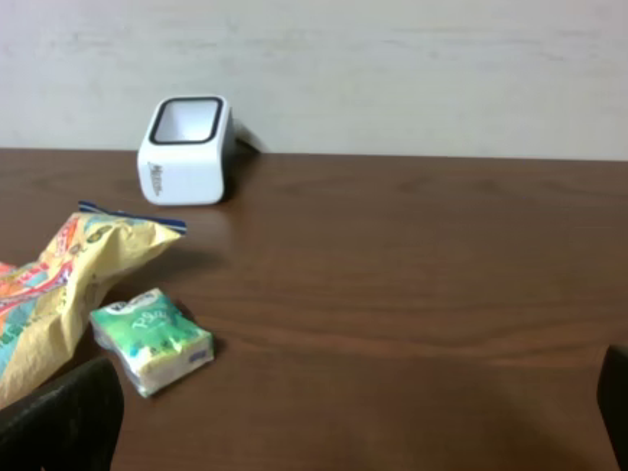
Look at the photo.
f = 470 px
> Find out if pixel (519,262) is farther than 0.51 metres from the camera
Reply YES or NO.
NO
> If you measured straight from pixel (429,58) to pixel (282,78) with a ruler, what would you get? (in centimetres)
approx. 18.0 centimetres
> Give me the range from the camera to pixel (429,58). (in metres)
approx. 0.536 metres
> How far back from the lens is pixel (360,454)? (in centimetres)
approx. 25.9 centimetres
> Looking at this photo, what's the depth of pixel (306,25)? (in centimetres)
approx. 54.1 centimetres
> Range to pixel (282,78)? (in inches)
approx. 22.8 inches
